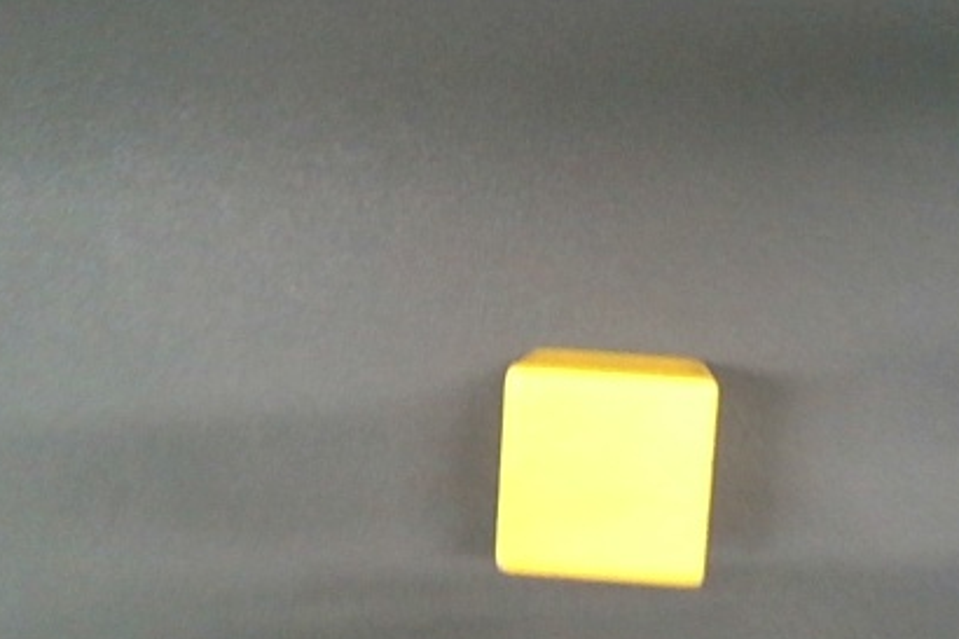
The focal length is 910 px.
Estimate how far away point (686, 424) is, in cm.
21.1
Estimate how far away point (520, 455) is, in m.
0.212
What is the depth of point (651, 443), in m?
0.212
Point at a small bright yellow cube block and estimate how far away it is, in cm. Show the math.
Pixel: (611, 431)
Opposite edges: (501, 459), (711, 475)
Size in pixels = sqrt((711 - 501)^2 + (475 - 459)^2) = 211 px
Actual size ≈ 4.9 cm
Distance from the camera = focal length * actual size / size in pixels = 910 * 4.9 / 211 = 21.1 cm
